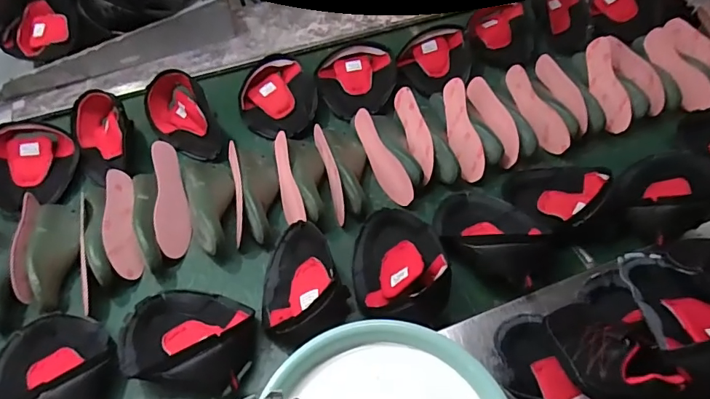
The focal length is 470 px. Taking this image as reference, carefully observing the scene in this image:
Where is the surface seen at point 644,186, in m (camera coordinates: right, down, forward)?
(0.514, -0.023, 0.829)

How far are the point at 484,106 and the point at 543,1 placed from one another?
38.2cm

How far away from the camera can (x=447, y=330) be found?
0.726 meters

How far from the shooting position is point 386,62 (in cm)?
105.2

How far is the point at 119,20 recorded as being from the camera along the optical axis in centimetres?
111.1

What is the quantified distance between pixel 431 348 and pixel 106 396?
47.8cm

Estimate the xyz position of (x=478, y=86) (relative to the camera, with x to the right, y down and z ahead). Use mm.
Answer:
(258, -237, 976)

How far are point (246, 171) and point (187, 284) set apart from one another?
0.225 metres

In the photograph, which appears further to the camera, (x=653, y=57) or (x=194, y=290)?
(x=653, y=57)

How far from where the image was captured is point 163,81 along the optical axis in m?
0.996

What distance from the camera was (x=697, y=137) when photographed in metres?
0.907

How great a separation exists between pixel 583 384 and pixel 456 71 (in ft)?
2.385

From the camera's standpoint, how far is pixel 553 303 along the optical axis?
725mm

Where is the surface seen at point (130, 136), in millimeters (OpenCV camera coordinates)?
(-467, -131, 970)

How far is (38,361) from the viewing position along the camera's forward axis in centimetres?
70.9

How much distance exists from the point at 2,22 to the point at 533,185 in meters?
1.293

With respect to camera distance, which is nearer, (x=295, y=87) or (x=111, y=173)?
(x=111, y=173)

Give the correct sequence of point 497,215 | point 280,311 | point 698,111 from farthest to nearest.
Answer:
point 698,111
point 497,215
point 280,311

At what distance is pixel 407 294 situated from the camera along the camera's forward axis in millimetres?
726

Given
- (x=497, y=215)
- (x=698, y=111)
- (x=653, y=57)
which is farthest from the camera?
(x=653, y=57)

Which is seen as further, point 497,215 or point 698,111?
point 698,111

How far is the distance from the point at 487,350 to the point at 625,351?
200 mm

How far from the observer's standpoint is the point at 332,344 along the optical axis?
59.7 cm
